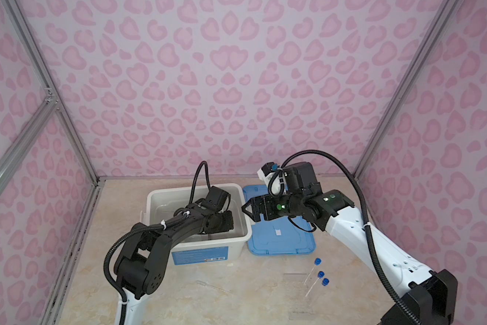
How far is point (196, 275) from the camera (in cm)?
94.5
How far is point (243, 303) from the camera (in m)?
0.874
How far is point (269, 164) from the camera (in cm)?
72.4
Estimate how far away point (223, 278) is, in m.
0.935
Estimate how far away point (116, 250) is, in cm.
50.5
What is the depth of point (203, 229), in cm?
74.8
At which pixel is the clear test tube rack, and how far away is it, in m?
(311, 286), 0.832 m
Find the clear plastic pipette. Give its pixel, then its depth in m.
(199, 282), 0.924 m
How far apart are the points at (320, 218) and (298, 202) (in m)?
0.081
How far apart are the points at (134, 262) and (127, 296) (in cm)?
7.5
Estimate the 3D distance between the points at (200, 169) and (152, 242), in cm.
30.2
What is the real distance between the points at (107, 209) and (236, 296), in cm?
63.0
